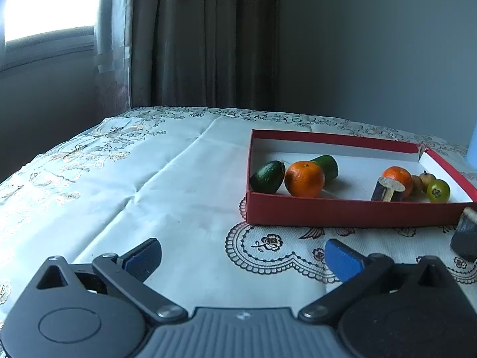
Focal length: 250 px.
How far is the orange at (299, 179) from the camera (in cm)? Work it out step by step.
Real size ≈ 4.3 cm
Edges: (284, 179), (325, 179)
Apparent size = 325 - 284 = 41 px
Distance from the camera = focal length × real size / apparent size = 250 × 4.3 / 41 = 26.2 cm
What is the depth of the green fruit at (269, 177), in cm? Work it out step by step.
Real size ≈ 2.8 cm
Edges: (259, 168), (279, 187)
Apparent size = √((279 - 259)² + (187 - 168)²) = 28 px
Distance from the camera = focal length × real size / apparent size = 250 × 2.8 / 28 = 25.0 cm
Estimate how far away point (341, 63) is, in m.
1.03
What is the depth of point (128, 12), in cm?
53.5
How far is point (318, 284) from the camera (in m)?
0.17
